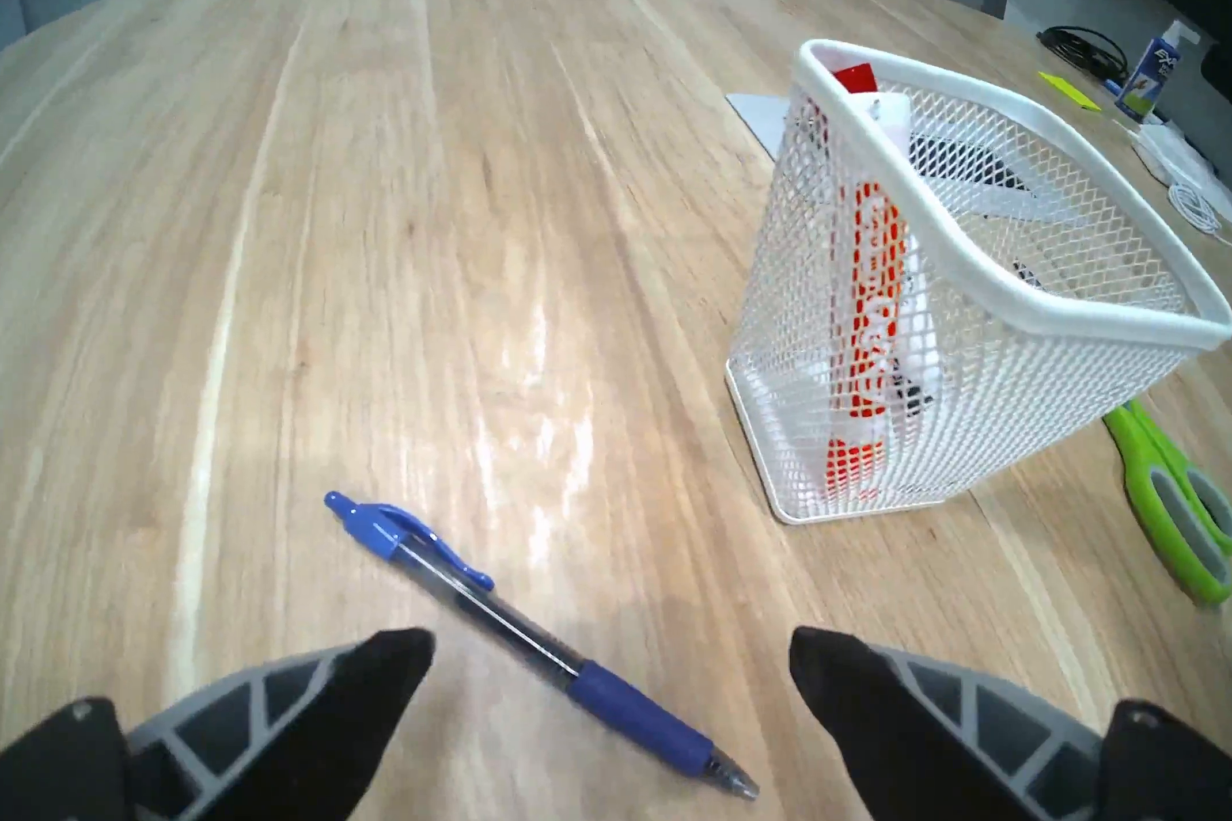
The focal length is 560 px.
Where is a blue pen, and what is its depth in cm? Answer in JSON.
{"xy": [387, 529], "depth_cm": 15.2}
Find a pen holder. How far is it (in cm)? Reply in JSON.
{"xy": [956, 299], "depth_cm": 9.0}
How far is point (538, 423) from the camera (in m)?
0.188
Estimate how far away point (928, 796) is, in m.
0.070
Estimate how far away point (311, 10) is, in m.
0.346
